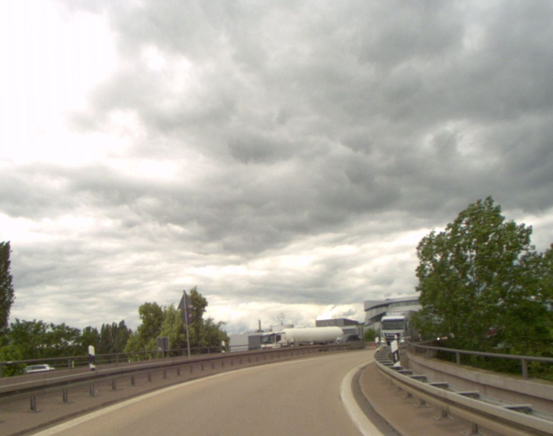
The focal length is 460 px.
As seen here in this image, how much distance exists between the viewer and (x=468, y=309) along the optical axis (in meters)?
37.0

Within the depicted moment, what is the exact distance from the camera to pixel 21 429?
708 cm

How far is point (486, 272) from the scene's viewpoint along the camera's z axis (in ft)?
118

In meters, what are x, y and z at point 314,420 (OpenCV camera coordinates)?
(0.74, 3.74, 8.21)

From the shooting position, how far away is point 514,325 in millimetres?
34414

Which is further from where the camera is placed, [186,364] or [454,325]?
[454,325]

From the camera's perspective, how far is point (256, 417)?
831 centimetres

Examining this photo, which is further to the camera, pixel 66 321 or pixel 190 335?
pixel 66 321

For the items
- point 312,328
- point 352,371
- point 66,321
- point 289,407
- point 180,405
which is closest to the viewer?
point 289,407

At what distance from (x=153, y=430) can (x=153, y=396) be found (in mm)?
4799

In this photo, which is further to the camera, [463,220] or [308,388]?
[463,220]

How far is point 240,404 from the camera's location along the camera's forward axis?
32.8 feet

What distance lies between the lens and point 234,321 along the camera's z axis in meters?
33.1

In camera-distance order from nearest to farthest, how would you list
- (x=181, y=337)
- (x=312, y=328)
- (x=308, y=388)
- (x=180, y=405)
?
(x=180, y=405) → (x=308, y=388) → (x=181, y=337) → (x=312, y=328)

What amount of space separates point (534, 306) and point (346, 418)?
1237 inches

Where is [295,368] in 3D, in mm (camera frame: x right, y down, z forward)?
(933, 6821, 20662)

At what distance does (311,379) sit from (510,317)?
24518 millimetres

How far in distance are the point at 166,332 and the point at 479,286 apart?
25.4 meters

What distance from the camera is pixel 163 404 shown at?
10626 mm

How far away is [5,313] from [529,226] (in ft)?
172

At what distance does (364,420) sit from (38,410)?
709cm

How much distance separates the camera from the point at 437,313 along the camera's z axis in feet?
132

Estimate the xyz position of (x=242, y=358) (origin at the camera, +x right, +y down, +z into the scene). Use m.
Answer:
(-1.81, 7.70, 24.76)
